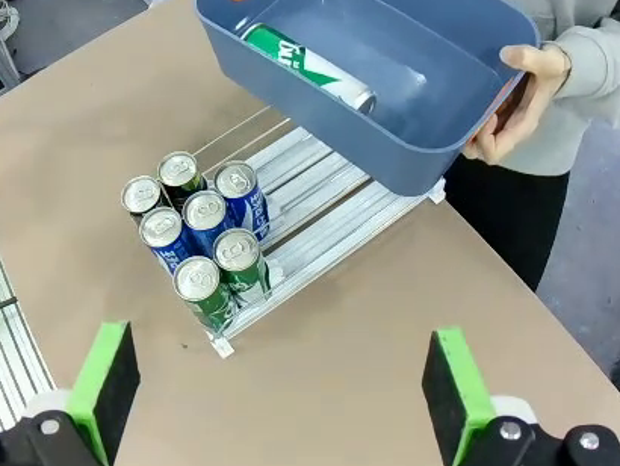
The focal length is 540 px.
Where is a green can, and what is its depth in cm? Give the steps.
Position in the image: (200, 286)
Edge pixels: (190, 306), (221, 280)
Size in pixels = sqrt((221 - 190)^2 + (306 - 280)^2) = 40 px
Real size: about 4.5 cm
Distance from the camera = focal length * real size / size in pixels = 540 * 4.5 / 40 = 60.8 cm
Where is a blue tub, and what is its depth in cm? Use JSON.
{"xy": [421, 34], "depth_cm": 55.2}
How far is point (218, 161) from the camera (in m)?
0.83
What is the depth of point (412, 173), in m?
0.45
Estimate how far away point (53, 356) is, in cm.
69.8
